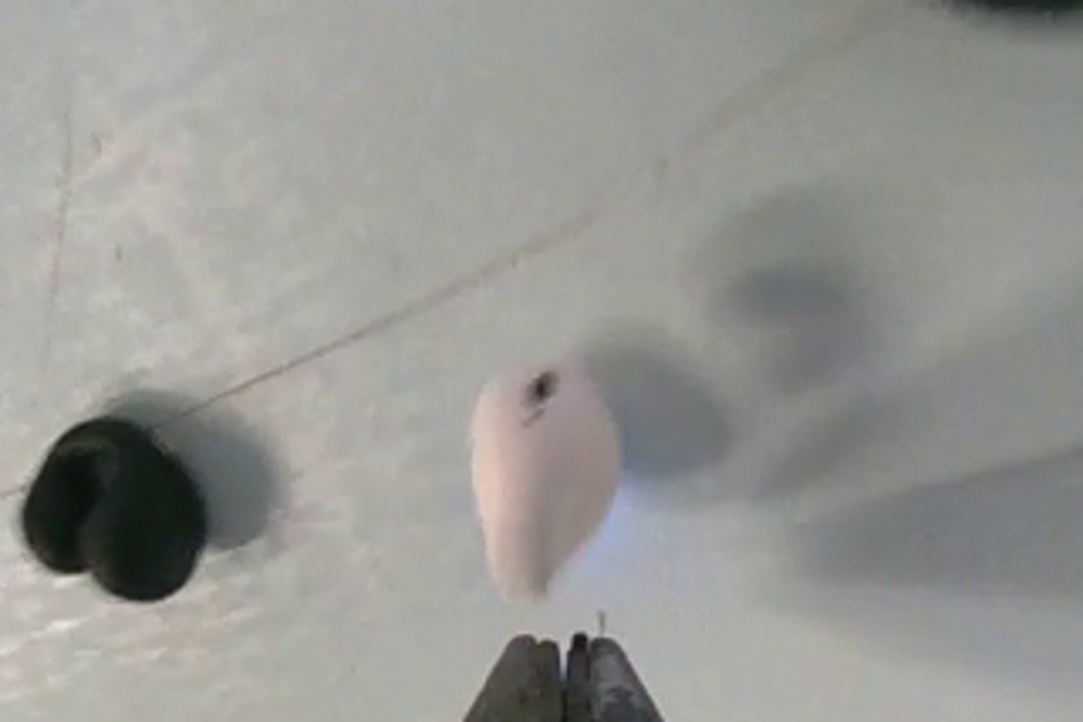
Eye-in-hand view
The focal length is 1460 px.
[INFO] required jaw opening for the white earbud located at (x=544, y=436): 0.015 m
[INFO] the white earbud located at (x=544, y=436) distance from the black earbud located at (x=116, y=528): 0.063 m
[INFO] length of the white earbud located at (x=544, y=436): 0.024 m
